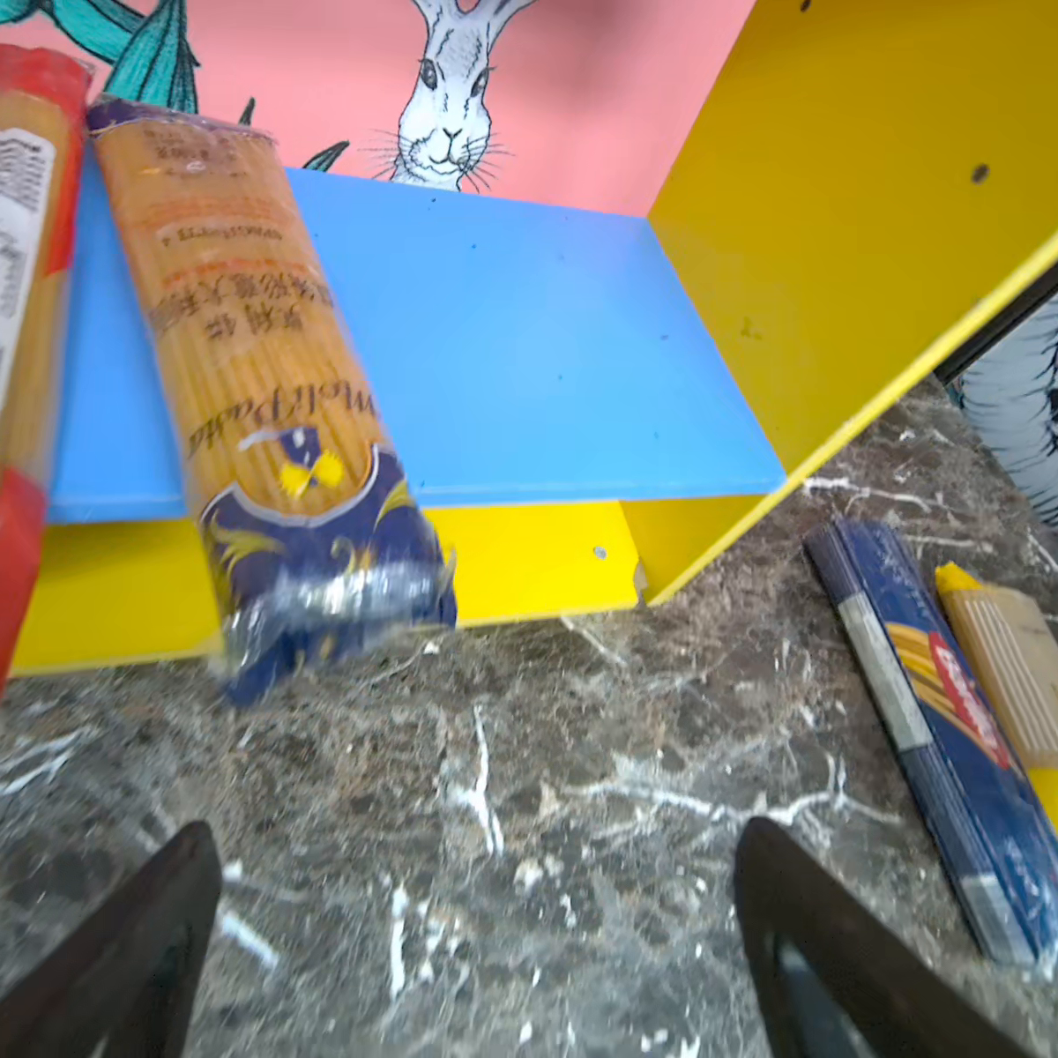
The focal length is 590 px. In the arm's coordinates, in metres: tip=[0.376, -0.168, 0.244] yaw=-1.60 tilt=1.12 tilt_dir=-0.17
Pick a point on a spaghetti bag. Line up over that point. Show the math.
Spaghetti bag: pixel (328, 567)
Where the gripper would land: (331, 935)
Error right in the picture ≈ -0.027 m
Error up in the picture ≈ 0.073 m
Picture right, in the arm's axes = (cos(yaw), sin(yaw)) = (cos(-1.60), sin(-1.60)) = (-0.029, -1.000)
Picture up, in the arm's axes = (-sin(yaw), cos(yaw)) = (1.000, -0.029)
Move = error right · picture right + error up · picture up = -0.027 · (-0.029, -1.000) + 0.073 · (1.000, -0.029) = (0.074, 0.025) m
Goal = tip + move = (0.376, -0.168) + (0.074, 0.025) = (0.450, -0.143) m
Distance to move = √(0.074² + 0.025²) = 0.078 m
Lined up before moving (within 0.02 m)? 0.078 ≥ 0.02, so no
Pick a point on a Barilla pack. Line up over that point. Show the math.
Barilla pack: pixel (1028, 905)
Where the gripper would land: (331, 935)
Error right in the picture ≈ 0.375 m
Error up in the picture ≈ 0.013 m
Picture right, in the arm's axes = (cos(yaw), sin(yaw)) = (cos(-1.60), sin(-1.60)) = (-0.029, -1.000)
Picture up, in the arm's axes = (-sin(yaw), cos(yaw)) = (1.000, -0.029)
Move = error right · picture right + error up · picture up = 0.375 · (-0.029, -1.000) + 0.013 · (1.000, -0.029) = (0.002, -0.375) m
Goal = tip + move = (0.376, -0.168) + (0.002, -0.375) = (0.378, -0.543) m
Distance to move = √(0.002² + (-0.375)²) = 0.375 m
Lined up before moving (within 0.02 m)? 0.375 ≥ 0.02, so no
